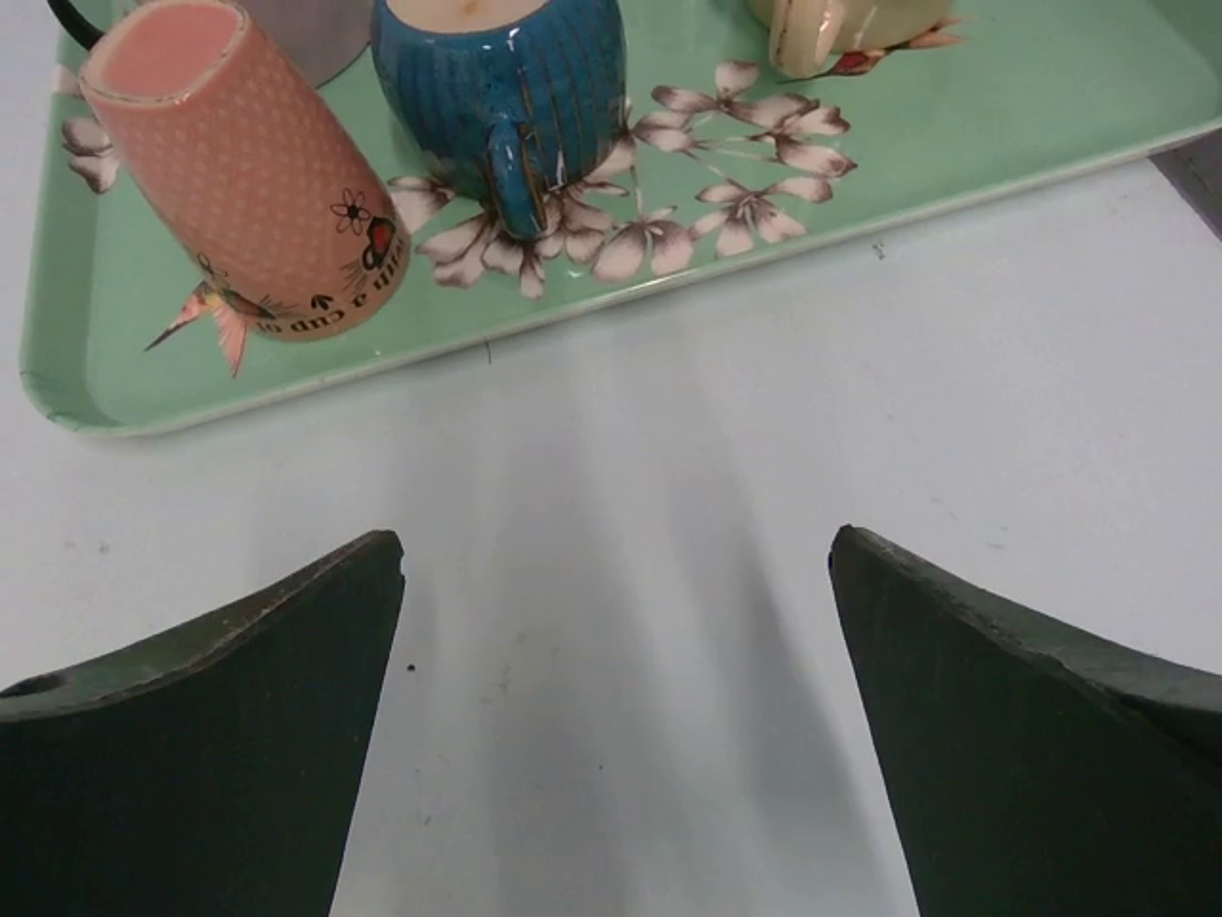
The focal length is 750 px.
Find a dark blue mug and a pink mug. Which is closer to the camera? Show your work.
Dark blue mug: at (510, 106), depth ≈ 23.2 cm
Pink mug: at (235, 151), depth ≈ 20.0 cm
Comparison: 20.0 < 23.2
Closer: pink mug
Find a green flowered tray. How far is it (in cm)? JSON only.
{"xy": [739, 170], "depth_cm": 27.1}
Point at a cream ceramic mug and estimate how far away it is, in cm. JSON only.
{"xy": [812, 29], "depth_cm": 26.0}
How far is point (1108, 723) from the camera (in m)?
0.066
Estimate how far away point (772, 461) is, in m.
0.224
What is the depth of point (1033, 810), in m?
0.078
